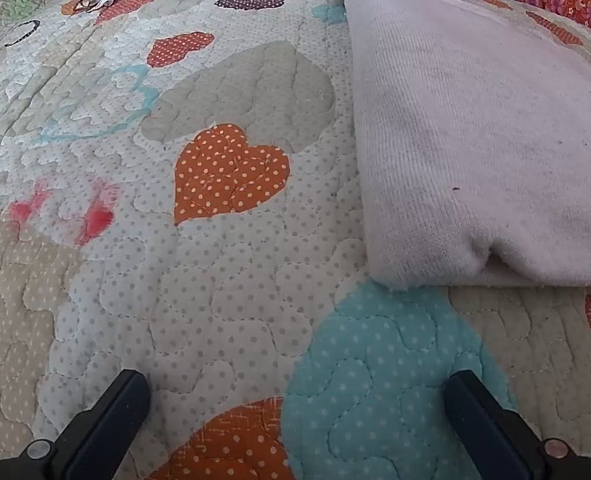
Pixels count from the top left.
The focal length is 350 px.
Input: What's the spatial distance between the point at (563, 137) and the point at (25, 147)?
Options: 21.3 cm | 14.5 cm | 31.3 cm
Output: 31.3 cm
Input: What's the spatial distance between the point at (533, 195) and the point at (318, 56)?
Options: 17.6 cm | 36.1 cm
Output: 17.6 cm
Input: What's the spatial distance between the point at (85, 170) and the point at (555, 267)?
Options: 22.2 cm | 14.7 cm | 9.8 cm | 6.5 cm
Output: 22.2 cm
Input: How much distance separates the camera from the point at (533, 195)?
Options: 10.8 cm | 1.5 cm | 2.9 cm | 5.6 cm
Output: 10.8 cm
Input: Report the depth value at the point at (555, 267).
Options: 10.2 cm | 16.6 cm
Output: 10.2 cm
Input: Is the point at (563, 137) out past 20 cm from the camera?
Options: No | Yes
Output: No
